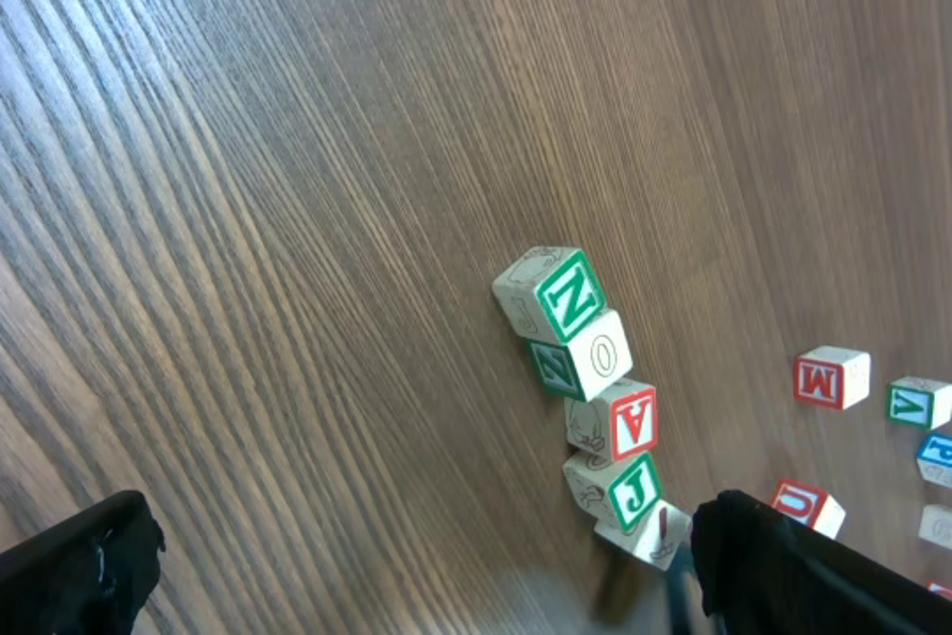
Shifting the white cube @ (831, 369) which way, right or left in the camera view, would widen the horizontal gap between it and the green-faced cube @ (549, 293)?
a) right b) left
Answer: a
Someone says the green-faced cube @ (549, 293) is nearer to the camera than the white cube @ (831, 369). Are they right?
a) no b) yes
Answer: b
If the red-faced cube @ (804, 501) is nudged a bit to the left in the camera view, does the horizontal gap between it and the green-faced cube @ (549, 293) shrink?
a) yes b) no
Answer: a
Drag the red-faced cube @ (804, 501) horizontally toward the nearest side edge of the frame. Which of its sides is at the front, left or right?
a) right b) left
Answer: a
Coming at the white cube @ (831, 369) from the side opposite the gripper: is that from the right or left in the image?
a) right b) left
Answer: a
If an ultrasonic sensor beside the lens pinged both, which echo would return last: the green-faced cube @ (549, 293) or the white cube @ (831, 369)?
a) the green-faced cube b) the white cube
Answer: b
